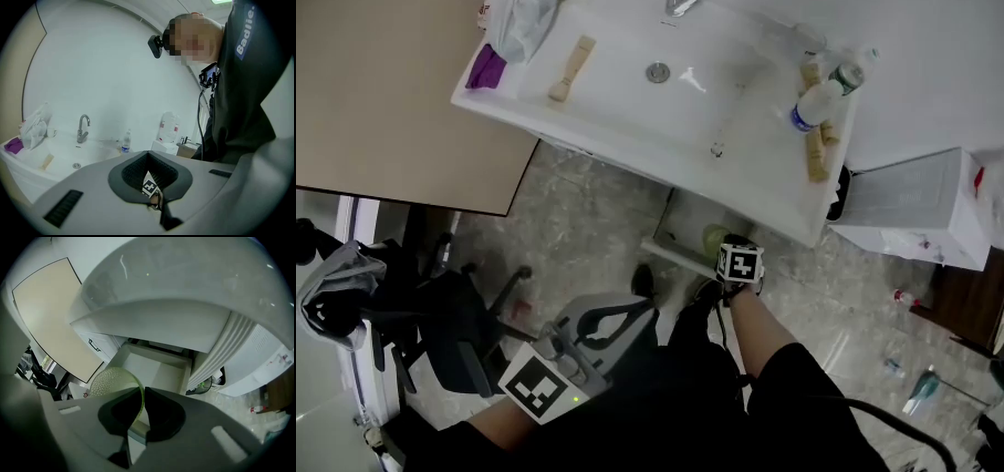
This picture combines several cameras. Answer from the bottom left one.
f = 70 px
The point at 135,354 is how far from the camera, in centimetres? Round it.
30 cm.
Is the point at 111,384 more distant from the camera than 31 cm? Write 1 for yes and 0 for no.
0
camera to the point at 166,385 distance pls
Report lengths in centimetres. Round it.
22 cm.
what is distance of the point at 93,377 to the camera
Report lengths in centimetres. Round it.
103 cm.
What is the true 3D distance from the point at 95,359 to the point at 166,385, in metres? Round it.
1.20 m.
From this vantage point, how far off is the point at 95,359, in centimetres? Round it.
100 cm.
